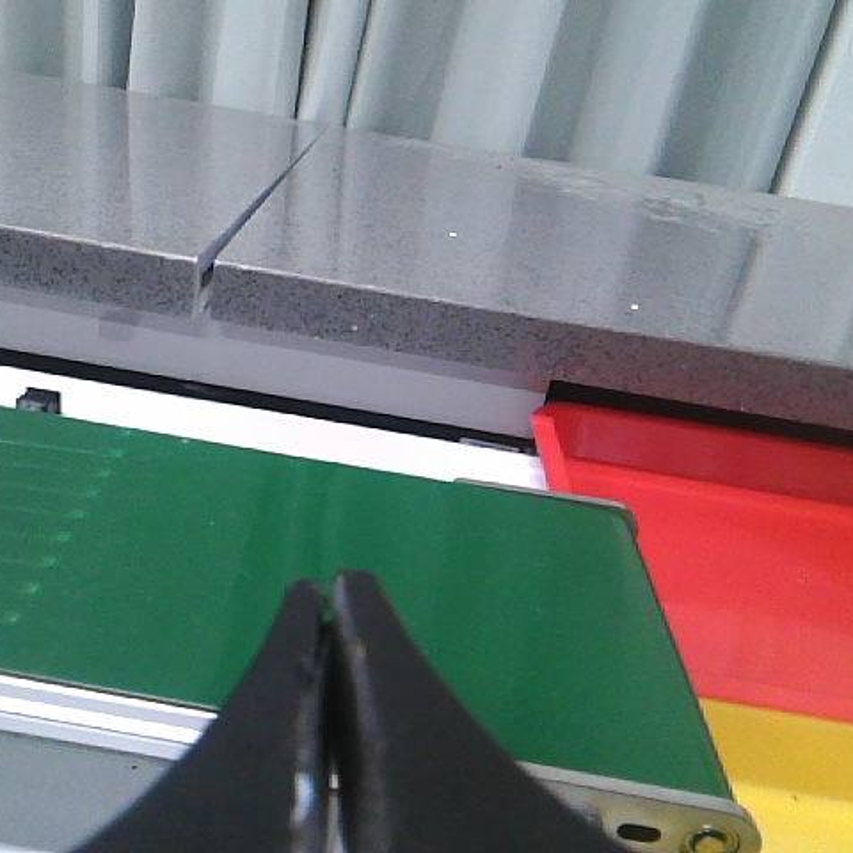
Q1. how far do my fingers have to go to hit the yellow plastic tray at (x=809, y=782), each way
(in millimeters) No need to be exact.
A1. 177 millimetres right / 173 millimetres down / 154 millimetres forward

Q2. how much further does the gripper need to advance to be level with the shallow red plastic tray at (x=738, y=535)
(in millimeters) No need to be exact.
A2. 331 millimetres

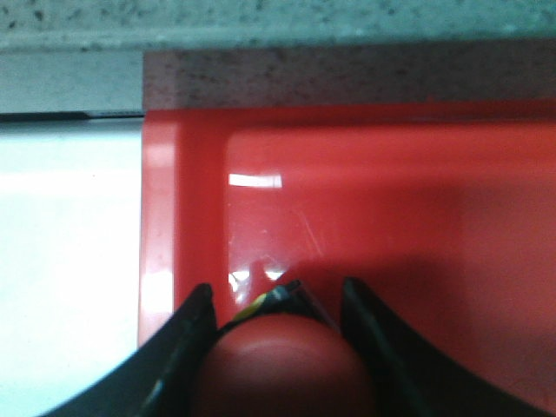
Q3. how far do my fingers have to go to hit the red tray at (x=390, y=192), each way
(in millimeters) No need to be exact.
A3. 43 millimetres right / 15 millimetres up / 57 millimetres forward

